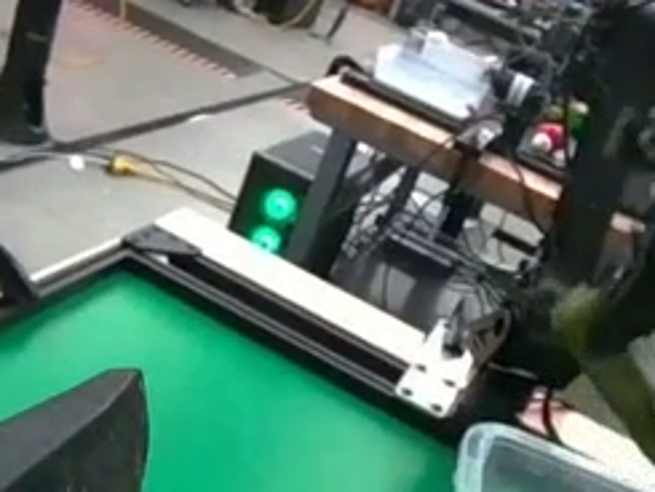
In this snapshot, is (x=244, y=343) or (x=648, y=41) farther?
(x=244, y=343)

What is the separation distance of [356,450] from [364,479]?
0.038 meters

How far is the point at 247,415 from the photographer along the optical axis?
0.703 meters

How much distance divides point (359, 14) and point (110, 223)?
320.0 cm

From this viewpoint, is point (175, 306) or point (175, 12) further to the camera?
point (175, 12)

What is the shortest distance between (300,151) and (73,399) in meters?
2.562

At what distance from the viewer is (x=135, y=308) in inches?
31.01

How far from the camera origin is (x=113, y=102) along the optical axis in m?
3.925

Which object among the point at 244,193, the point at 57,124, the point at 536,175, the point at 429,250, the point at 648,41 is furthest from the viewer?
the point at 57,124

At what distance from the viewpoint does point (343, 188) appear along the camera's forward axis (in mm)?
2154

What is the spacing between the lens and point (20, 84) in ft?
10.745

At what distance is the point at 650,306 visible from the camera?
0.498 m

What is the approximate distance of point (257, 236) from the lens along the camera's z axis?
2569 millimetres

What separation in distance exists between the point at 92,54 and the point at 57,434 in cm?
457.3

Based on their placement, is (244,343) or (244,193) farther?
(244,193)

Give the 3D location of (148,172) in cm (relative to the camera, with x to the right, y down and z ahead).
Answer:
(-68.6, -28.1, 338.9)

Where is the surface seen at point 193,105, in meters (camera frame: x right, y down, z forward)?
(-0.649, -0.684, 4.296)

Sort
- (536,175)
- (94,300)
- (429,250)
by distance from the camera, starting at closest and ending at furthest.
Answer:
(94,300) → (536,175) → (429,250)

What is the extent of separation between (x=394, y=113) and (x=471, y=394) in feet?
4.039

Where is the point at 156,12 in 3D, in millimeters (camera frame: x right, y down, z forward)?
(-1063, -1459, 5500)

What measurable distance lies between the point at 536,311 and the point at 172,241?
388 mm

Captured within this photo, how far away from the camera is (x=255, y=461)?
65.4cm

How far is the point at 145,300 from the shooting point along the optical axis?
810mm
